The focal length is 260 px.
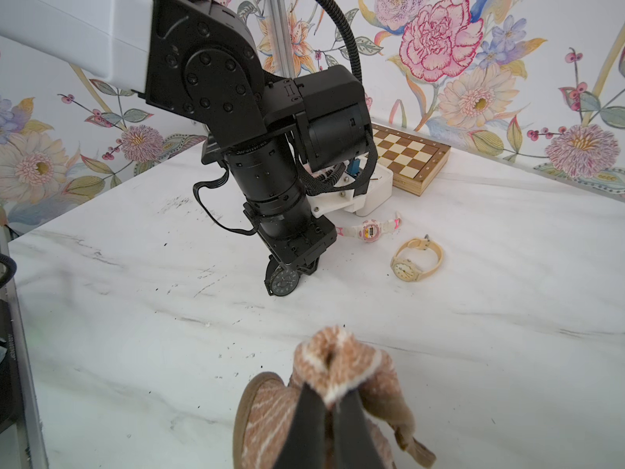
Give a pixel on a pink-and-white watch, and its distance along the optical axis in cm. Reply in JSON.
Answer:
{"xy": [369, 232], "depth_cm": 38.4}

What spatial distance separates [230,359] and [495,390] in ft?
0.921

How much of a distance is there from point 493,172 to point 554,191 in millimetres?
93

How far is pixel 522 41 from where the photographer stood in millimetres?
400

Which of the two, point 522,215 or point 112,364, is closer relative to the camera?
point 112,364

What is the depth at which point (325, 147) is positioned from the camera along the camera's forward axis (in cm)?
19.8

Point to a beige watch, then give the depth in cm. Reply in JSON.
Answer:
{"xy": [408, 267], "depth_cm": 33.8}

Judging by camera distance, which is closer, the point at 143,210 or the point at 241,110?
the point at 241,110

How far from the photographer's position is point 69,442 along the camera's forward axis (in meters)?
0.286

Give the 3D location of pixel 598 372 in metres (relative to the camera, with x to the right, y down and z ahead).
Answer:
(0.285, 0.128, 0.250)

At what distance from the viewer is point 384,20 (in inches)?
21.19

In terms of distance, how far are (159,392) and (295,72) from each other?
0.816 meters

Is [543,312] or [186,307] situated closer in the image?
[543,312]

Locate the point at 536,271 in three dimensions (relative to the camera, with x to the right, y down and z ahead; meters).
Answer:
(0.290, 0.044, 0.326)

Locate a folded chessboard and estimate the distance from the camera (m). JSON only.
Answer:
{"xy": [410, 158], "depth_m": 0.467}

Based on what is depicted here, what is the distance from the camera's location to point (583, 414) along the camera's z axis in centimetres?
23.3

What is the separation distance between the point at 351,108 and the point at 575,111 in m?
0.459

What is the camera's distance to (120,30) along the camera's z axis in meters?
0.120

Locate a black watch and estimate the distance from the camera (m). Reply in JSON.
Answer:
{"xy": [284, 283], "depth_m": 0.342}

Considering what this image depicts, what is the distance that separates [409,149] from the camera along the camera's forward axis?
1.594ft

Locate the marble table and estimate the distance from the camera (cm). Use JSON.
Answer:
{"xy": [487, 325], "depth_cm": 29.4}

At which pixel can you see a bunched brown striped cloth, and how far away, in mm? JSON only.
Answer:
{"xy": [337, 364], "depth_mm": 82}

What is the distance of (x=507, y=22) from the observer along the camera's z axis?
40.1 centimetres
